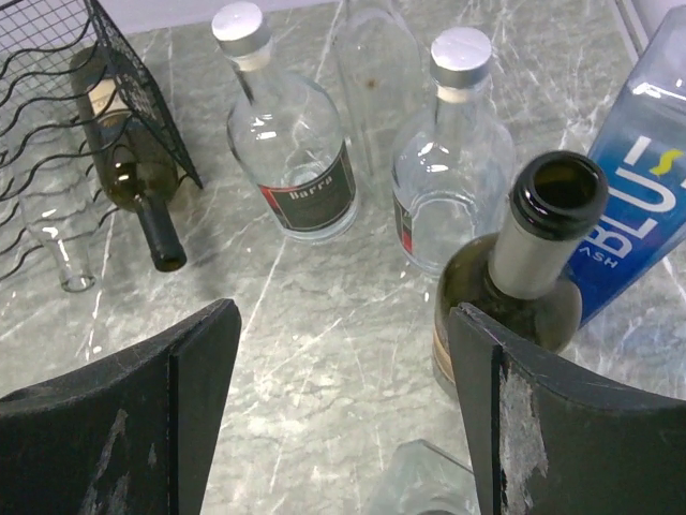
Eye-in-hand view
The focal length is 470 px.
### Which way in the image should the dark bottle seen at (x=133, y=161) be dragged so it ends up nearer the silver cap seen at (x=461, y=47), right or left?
Right

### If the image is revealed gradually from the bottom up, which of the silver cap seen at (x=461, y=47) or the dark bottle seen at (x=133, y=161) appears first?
The dark bottle

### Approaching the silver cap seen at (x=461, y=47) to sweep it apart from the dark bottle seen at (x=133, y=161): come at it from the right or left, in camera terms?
Left

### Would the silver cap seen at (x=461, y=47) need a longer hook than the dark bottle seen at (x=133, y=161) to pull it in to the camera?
No

